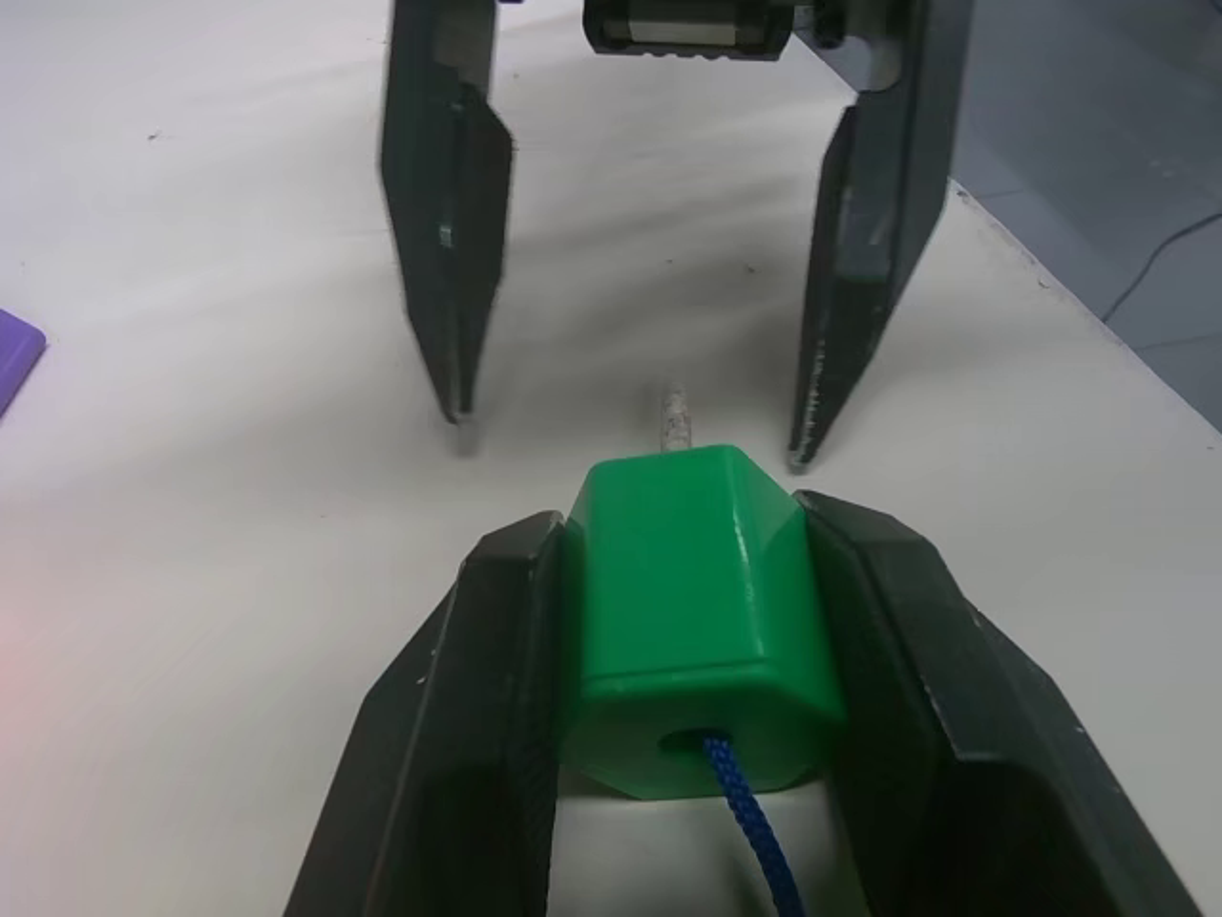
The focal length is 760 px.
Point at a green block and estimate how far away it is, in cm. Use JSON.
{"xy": [699, 610], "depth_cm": 7.3}
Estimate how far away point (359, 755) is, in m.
0.065
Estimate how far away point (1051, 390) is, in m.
0.122
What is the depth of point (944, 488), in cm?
11.1
